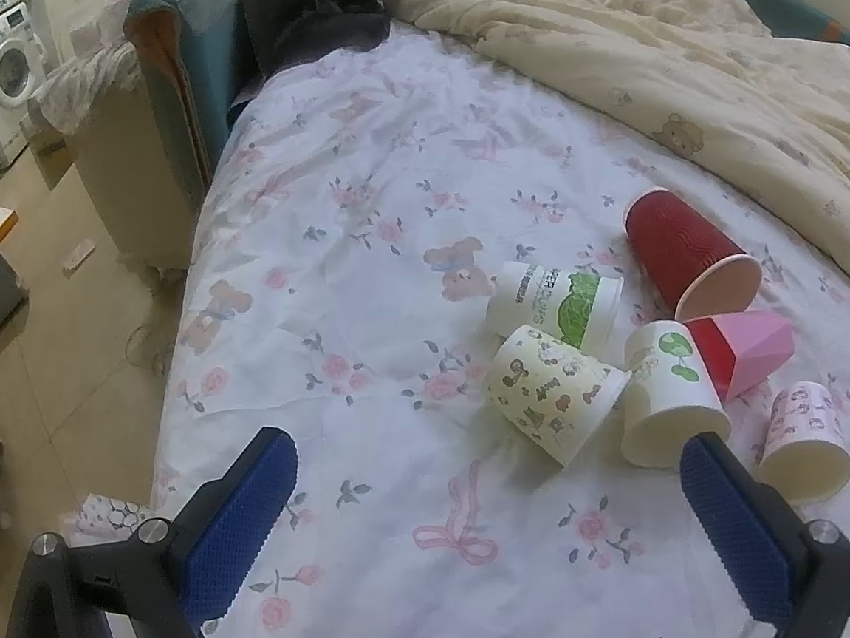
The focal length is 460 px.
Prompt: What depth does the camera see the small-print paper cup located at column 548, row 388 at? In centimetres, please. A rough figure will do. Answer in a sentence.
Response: Measured from the camera, the small-print paper cup located at column 548, row 388 is 24 centimetres away.

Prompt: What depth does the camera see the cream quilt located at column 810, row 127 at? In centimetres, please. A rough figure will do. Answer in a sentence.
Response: Measured from the camera, the cream quilt located at column 810, row 127 is 53 centimetres away.

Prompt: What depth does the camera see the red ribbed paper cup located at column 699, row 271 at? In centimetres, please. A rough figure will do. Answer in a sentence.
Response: Measured from the camera, the red ribbed paper cup located at column 699, row 271 is 31 centimetres away.

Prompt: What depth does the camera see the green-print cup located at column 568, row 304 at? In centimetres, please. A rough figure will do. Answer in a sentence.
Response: Measured from the camera, the green-print cup located at column 568, row 304 is 29 centimetres away.

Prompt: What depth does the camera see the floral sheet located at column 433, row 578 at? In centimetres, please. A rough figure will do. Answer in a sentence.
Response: Measured from the camera, the floral sheet located at column 433, row 578 is 22 centimetres away.

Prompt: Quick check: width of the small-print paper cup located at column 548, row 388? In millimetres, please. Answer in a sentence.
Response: The small-print paper cup located at column 548, row 388 measures 70 millimetres across.

